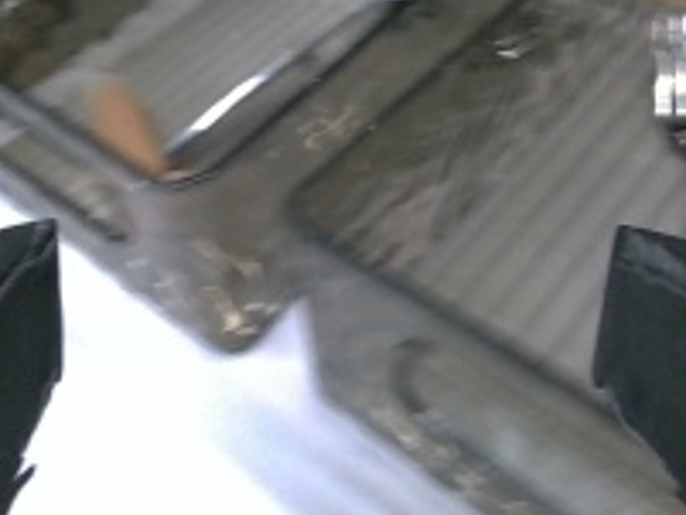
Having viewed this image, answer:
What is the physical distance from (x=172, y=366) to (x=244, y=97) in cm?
12.8

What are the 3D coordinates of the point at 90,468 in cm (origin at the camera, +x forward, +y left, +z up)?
(20.7, 7.2, -6.0)

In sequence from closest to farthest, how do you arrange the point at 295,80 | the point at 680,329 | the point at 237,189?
1. the point at 680,329
2. the point at 237,189
3. the point at 295,80

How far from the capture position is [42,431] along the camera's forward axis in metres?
0.215

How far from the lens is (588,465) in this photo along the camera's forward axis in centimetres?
14.4

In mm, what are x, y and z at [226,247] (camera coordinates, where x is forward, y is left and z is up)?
(195, 31, 3)

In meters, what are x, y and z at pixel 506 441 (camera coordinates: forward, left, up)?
(0.159, -0.033, -0.037)

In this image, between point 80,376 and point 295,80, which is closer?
point 80,376

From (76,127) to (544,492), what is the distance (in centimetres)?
14.0

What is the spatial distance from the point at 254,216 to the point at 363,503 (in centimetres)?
8.0

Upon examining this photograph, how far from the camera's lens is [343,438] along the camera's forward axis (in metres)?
0.211

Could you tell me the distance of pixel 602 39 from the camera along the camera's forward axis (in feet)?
0.950

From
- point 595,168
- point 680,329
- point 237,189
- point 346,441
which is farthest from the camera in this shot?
point 595,168

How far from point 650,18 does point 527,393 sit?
0.778ft

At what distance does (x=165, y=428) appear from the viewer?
214 mm

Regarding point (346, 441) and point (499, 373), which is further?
point (346, 441)

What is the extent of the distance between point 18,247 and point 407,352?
0.097 metres

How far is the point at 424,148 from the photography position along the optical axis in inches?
8.07

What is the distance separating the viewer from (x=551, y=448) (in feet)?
0.491

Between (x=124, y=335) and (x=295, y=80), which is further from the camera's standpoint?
(x=295, y=80)

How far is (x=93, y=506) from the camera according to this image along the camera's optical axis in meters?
0.201

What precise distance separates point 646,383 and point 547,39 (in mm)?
173

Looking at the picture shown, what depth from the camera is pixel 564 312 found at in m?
0.231
